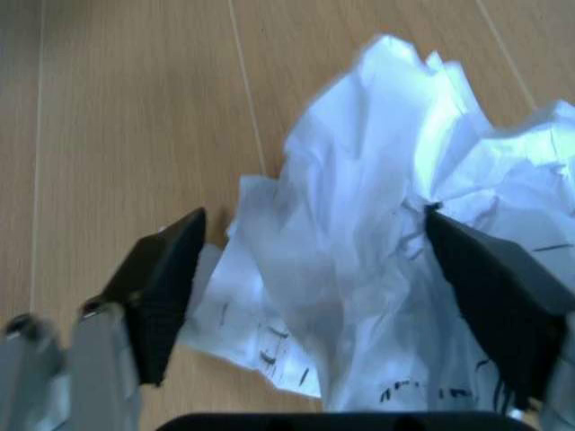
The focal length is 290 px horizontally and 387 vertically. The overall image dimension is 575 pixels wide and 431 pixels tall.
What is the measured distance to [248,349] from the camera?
12.6cm

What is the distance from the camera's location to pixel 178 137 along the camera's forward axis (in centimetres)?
17.4

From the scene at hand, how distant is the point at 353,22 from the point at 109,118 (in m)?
0.163

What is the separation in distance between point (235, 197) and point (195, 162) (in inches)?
1.24

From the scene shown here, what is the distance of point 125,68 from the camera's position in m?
0.195

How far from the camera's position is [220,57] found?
0.605 feet

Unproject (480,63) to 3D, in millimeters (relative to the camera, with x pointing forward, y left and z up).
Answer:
(157, -108, 64)

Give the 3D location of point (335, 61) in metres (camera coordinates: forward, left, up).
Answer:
(0.171, -0.031, 0.069)

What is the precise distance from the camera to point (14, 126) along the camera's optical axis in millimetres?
198

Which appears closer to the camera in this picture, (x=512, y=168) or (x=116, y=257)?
(x=512, y=168)

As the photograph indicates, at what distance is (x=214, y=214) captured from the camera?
0.158 meters

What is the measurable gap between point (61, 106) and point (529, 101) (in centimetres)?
28.5

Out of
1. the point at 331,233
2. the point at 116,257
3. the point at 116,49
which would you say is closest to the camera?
the point at 331,233

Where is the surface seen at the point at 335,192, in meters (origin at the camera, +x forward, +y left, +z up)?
(0.128, -0.023, 0.008)

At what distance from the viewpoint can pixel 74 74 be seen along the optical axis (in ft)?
0.659

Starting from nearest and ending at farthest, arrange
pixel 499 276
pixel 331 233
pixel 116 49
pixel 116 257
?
1. pixel 499 276
2. pixel 331 233
3. pixel 116 257
4. pixel 116 49

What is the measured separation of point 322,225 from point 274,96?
3.02 inches

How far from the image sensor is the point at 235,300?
12.9 cm

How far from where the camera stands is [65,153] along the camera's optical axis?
18.5 cm

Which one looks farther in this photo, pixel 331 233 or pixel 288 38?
pixel 288 38

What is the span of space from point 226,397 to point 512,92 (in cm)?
18.7

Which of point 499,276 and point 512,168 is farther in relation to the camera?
point 512,168

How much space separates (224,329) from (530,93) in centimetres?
17.9
